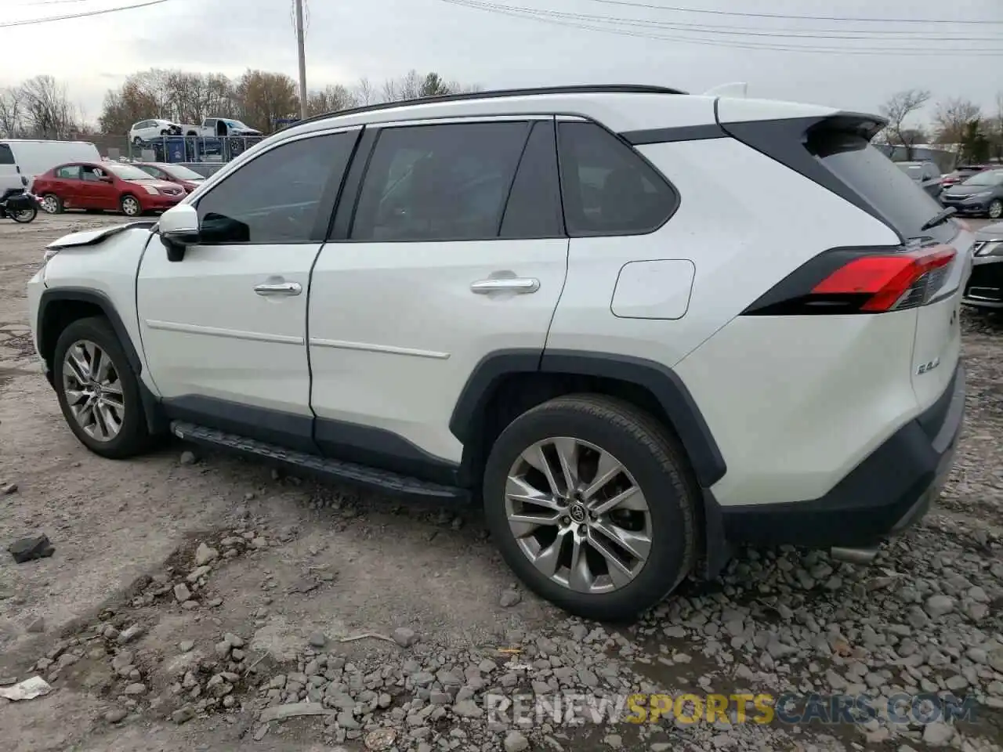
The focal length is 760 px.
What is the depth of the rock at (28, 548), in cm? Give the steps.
Opposite edges: (9, 552), (50, 542)
Real size ≈ 18.2 cm
Size in pixels = √((50 − 9)² + (552 − 542)²) = 42 px
Depth = focal length × real size ÷ size in pixels = 760 × 18.2 ÷ 42 = 329.3 cm
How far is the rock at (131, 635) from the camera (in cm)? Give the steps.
Opposite edges: (117, 642), (144, 627)
Real size ≈ 11.0 cm
Size in pixels = √((144 − 117)² + (642 − 627)²) = 31 px
Depth = focal length × real size ÷ size in pixels = 760 × 11.0 ÷ 31 = 269.7 cm
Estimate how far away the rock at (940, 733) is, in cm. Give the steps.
Opposite edges: (923, 733), (954, 733)
Real size ≈ 9.0 cm
Size in pixels = 954 − 923 = 31 px
Depth = focal length × real size ÷ size in pixels = 760 × 9.0 ÷ 31 = 220.6 cm
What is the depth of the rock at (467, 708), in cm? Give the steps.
Opposite edges: (452, 709), (482, 711)
Real size ≈ 9.2 cm
Size in pixels = √((482 − 452)² + (711 − 709)²) = 30 px
Depth = focal length × real size ÷ size in pixels = 760 × 9.2 ÷ 30 = 233.1 cm
